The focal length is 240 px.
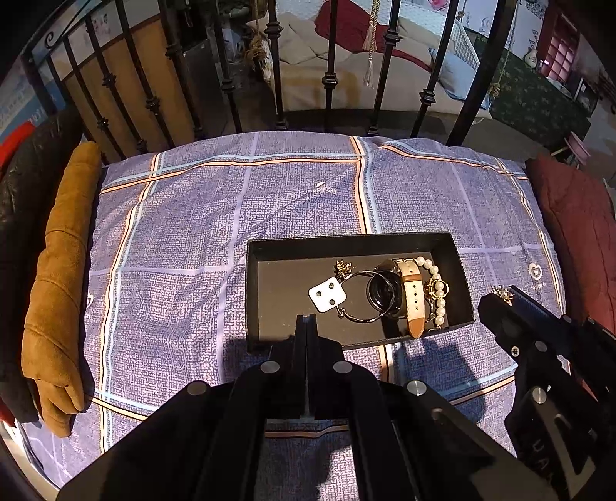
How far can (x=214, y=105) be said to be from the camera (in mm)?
925

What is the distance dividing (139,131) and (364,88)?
0.838 metres

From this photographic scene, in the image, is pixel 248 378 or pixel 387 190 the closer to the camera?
pixel 248 378

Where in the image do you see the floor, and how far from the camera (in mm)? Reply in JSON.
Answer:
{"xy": [285, 285], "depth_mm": 224}

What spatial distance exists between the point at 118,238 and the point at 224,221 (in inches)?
6.55

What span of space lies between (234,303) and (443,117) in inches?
45.58

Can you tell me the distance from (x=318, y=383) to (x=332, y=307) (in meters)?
0.140

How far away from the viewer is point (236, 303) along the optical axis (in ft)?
0.698

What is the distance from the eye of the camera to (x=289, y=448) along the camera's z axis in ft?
0.509

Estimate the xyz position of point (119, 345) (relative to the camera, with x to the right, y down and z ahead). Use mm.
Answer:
(-207, 94, 186)

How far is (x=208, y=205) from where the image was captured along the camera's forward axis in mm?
260

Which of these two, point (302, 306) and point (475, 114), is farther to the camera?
point (475, 114)

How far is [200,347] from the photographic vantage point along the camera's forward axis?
19.1 cm

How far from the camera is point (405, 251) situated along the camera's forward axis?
23.9cm

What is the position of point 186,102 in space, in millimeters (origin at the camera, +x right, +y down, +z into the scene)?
(-300, -388, 433)

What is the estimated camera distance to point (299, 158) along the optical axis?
0.975 ft

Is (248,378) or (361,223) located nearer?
(248,378)

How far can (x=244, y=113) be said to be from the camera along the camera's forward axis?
1166mm
